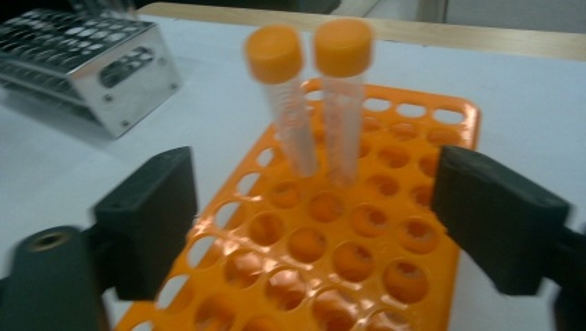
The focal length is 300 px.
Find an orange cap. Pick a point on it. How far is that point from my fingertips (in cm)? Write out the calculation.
Where the fingertips would meet: pixel (316, 182), depth ≈ 11.2 cm
Orange cap: pixel (343, 40), depth ≈ 9.8 cm
Forward = object depth − fingertip depth = 9.8 − 11.2 = -1.4 cm
Right of the fingertips ≈ 0.8 cm
Down from the fingertips ≈ -4.7 cm
Total distance = √(forward² + right² + down²) = √((-1.4)² + 0.8² + (-4.7)²) = 5.0 cm
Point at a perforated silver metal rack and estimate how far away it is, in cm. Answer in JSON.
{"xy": [90, 65], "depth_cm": 26.1}
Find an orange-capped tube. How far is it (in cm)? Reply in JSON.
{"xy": [274, 44], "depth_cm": 10.4}
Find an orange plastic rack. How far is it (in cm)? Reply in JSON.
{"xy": [311, 255], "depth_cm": 13.8}
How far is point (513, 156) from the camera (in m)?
0.217
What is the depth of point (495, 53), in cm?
30.3
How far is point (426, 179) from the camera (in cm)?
15.4
